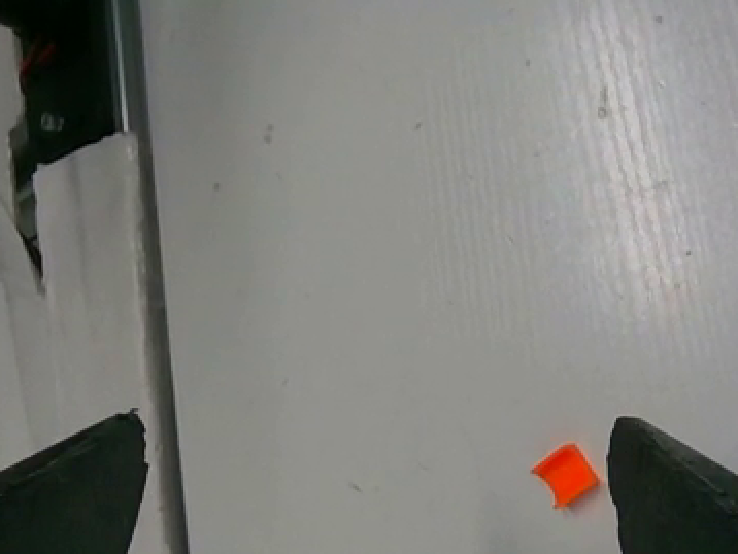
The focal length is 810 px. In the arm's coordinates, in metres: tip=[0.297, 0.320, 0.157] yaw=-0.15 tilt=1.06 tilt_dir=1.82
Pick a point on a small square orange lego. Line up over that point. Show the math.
Small square orange lego: pixel (565, 470)
Spot straight below the gripper: (641, 410)
Error right in the picture ≈ -0.025 m
Error up in the picture ≈ -0.020 m
Picture right, in the arm's axes = (cos(yaw), sin(yaw)) = (cos(-0.15), sin(-0.15)) = (0.989, -0.149)
Picture up, in the arm's axes = (-sin(yaw), cos(yaw)) = (0.149, 0.989)
Move = error right × picture right + error up × picture up = -0.025 × (0.989, -0.149) + (-0.020) × (0.149, 0.989) = (-0.028, -0.016) m
Goal = tip + move = (0.297, 0.320) + (-0.028, -0.016) = (0.269, 0.304) m
Length of the move = √((-0.028)² + (-0.016)²) = 0.032 m
Lined up to begin with (within 0.02 m)? 0.032 ≥ 0.02, so no
